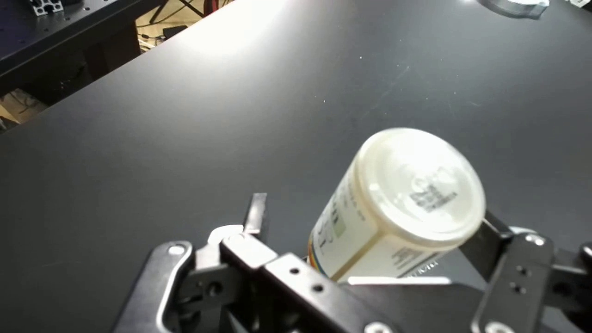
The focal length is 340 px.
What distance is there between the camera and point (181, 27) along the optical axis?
1.52 metres

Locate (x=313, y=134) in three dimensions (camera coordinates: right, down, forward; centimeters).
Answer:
(1.9, -4.0, 40.5)

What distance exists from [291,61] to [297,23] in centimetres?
9.3

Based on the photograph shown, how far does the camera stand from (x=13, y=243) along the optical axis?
0.27 meters

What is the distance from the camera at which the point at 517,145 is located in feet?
1.57

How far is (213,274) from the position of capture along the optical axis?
11.1 cm

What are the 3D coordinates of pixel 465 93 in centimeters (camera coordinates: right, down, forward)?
(25.5, -11.4, 51.9)

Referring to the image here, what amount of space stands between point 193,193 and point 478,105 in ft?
1.41

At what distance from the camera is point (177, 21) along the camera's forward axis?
154.8 cm

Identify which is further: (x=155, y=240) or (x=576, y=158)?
(x=576, y=158)

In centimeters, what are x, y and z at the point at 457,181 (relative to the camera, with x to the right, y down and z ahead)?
(6.1, 0.5, 13.0)

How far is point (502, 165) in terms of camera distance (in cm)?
44.8

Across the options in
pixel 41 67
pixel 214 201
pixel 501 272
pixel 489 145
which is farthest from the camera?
pixel 489 145

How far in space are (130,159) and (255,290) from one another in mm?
286

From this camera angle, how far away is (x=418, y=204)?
4.89 inches

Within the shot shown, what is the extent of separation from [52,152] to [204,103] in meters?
0.15

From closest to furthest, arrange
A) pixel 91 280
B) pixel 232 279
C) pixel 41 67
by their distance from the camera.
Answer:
pixel 232 279
pixel 91 280
pixel 41 67

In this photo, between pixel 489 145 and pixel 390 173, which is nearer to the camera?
pixel 390 173

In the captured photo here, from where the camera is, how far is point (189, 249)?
0.11 meters

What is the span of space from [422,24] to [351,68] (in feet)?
0.71

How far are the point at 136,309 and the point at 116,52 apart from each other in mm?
581

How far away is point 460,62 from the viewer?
1.851 feet

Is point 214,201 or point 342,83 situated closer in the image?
point 214,201
